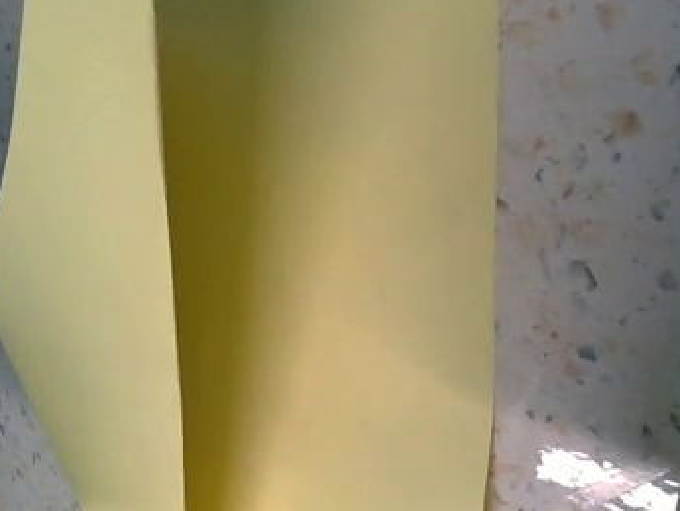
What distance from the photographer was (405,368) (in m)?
0.123

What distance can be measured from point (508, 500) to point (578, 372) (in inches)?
1.04

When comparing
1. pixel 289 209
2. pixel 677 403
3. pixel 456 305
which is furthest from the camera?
pixel 289 209

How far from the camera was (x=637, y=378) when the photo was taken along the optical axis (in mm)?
95

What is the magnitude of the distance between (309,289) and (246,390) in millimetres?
30

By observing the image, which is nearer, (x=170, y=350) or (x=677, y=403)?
(x=677, y=403)

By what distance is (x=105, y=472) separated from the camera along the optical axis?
0.504ft

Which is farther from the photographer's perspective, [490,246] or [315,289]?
[315,289]

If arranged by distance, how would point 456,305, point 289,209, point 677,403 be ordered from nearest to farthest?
point 677,403, point 456,305, point 289,209

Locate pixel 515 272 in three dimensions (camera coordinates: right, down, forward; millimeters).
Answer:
(24, 2, 106)

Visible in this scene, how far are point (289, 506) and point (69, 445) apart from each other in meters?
0.045

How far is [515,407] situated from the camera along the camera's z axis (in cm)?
11.0

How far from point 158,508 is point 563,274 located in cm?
9.5

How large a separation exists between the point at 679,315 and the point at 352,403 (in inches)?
2.43

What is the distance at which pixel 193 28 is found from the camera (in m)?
0.148

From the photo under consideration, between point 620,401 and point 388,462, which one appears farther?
point 388,462

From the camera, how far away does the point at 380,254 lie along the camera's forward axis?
0.123 metres

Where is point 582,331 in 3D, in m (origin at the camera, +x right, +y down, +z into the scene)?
(0.032, 0.010, 0.100)

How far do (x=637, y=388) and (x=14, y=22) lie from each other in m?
0.172

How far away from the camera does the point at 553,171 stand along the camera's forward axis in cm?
9.9

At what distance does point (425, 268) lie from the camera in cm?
11.7

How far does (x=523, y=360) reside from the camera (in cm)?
10.7

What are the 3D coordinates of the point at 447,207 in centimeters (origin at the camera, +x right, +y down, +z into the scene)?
(1.6, -0.7, 11.2)
